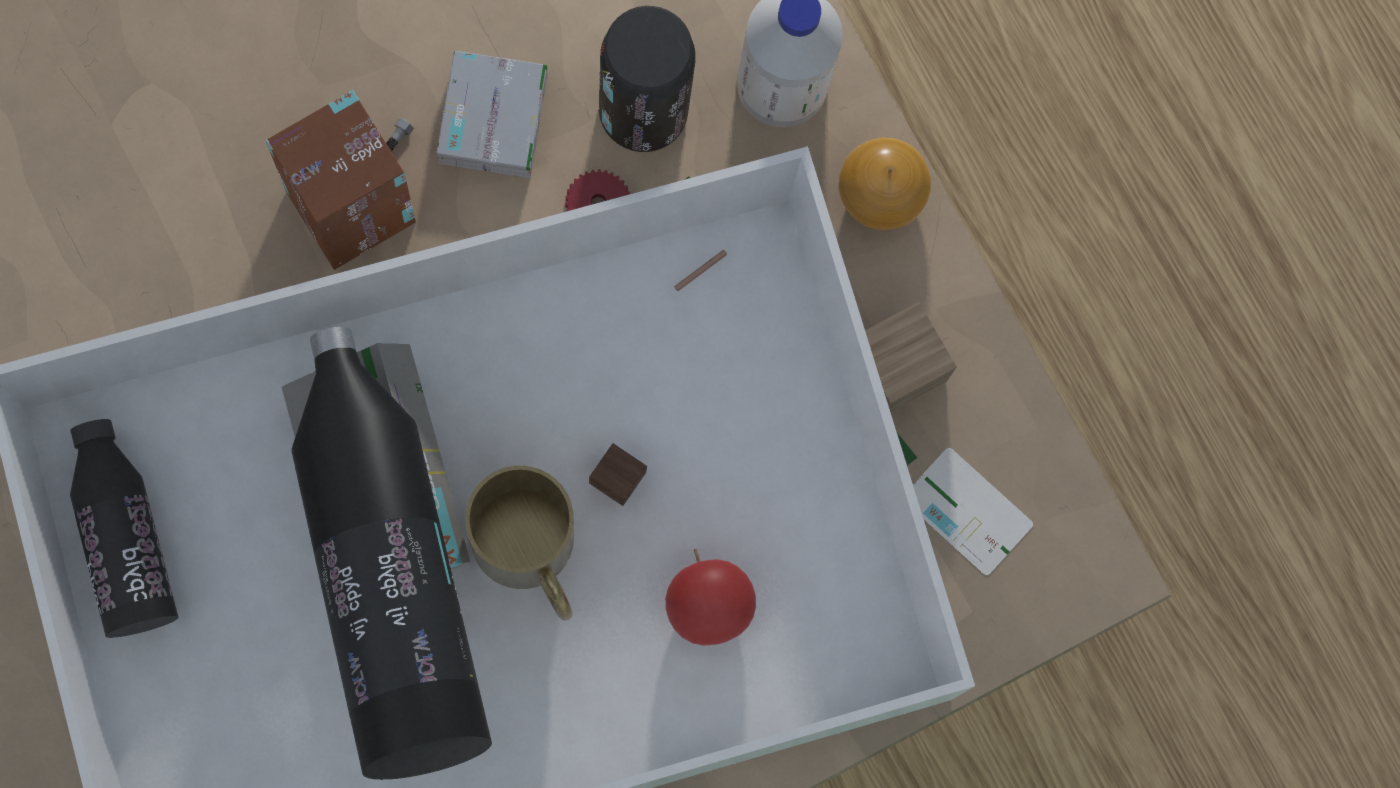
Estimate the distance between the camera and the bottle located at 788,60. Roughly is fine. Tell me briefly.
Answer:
Estimated at 1.9 m.
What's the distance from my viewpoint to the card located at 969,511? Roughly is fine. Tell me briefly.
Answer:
Depth: 2.0 m.
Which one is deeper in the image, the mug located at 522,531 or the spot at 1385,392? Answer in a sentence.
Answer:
The spot at 1385,392 is the farther one.
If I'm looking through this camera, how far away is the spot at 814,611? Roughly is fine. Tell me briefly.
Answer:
About 1.9 m.
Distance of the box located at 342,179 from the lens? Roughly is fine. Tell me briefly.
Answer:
Estimated at 1.9 m.
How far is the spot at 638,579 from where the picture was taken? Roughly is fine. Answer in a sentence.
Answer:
I'd say 1.9 m.
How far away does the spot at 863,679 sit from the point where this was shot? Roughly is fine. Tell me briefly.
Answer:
Close to 1.9 m.
